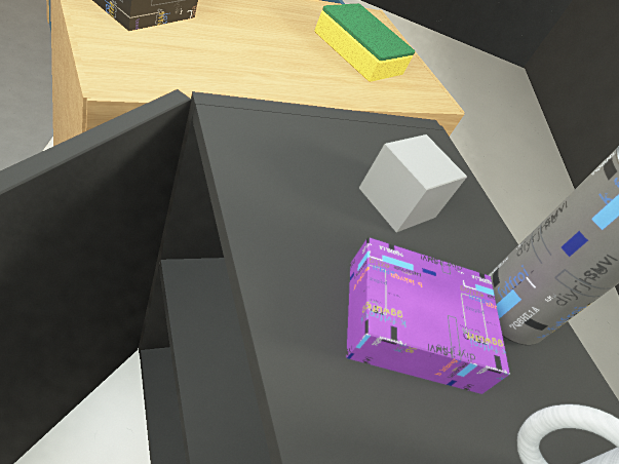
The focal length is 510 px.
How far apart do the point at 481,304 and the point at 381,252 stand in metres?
0.068

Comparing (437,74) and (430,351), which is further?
(437,74)

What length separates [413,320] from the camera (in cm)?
27.5

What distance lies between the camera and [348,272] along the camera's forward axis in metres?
0.321

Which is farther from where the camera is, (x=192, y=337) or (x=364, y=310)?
(x=192, y=337)

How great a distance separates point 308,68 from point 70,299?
36.1 centimetres

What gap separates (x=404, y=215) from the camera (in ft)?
1.146

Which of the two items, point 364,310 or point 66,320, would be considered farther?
point 66,320

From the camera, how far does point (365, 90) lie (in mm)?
609

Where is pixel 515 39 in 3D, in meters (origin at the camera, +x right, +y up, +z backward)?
(1.025, 0.956, -2.523)

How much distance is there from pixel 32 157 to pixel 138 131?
2.83 inches

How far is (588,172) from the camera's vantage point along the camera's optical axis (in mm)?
1305

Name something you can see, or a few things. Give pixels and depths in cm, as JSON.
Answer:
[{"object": "sponge", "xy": [363, 41], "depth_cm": 61.0}, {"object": "cube", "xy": [411, 182], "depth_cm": 33.8}, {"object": "box", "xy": [424, 318], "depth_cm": 27.9}]

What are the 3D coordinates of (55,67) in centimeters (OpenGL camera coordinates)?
(-30.2, 19.7, -61.5)

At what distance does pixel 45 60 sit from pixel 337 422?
7.766 feet

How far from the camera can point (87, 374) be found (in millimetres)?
556

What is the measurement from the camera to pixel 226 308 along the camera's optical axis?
0.501 m

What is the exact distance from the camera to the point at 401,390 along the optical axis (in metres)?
0.278
